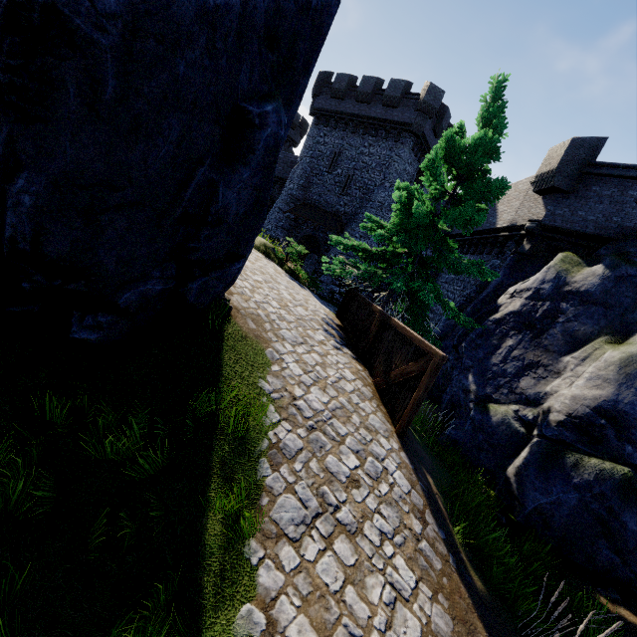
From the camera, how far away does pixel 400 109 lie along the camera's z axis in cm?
2419

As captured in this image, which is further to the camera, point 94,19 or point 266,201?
point 266,201

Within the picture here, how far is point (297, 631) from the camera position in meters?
3.21

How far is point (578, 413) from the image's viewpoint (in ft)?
26.5

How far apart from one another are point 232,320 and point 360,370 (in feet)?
11.8

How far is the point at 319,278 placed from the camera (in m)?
27.0

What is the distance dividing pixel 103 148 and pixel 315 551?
15.7 ft

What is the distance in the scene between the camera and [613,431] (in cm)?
754

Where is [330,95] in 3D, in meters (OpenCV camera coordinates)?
(1.05, -18.87, 26.89)

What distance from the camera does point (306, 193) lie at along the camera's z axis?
2894 cm

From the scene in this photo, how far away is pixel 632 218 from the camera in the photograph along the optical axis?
1118 cm

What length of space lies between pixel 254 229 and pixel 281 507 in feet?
12.7

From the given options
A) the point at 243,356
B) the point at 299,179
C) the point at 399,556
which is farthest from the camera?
the point at 299,179

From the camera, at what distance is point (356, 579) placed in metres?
3.82

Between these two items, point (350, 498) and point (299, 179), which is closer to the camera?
point (350, 498)

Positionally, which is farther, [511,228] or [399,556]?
[511,228]

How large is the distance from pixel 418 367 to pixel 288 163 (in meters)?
32.3

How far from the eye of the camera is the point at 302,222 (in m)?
27.6

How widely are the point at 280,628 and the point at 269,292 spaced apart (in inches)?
291

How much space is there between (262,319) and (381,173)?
22.3 meters

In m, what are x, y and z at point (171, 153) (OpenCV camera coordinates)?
(-1.44, -1.61, 3.11)

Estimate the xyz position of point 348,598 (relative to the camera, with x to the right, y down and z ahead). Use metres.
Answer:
(0.34, 3.18, 3.62)

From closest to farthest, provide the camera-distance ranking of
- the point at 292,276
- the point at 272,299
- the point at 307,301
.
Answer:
the point at 272,299 → the point at 307,301 → the point at 292,276
